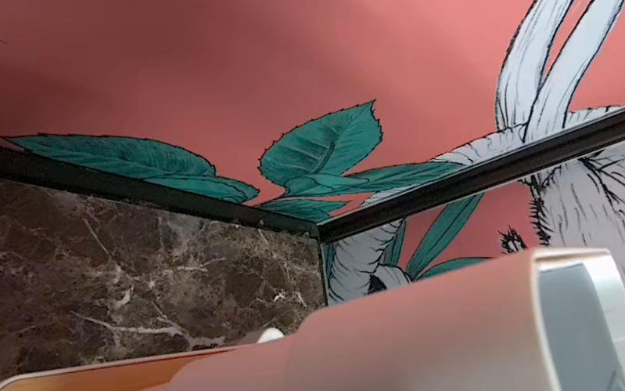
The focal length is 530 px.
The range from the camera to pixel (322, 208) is 0.858 m.
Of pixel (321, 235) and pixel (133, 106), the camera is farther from pixel (321, 235).
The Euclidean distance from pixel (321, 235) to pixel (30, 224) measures 0.509 m.
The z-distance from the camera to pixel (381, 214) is 0.881 m.
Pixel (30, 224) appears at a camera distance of 0.516 m.
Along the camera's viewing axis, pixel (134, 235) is 0.603 m out.
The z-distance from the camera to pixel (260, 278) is 0.748 m.
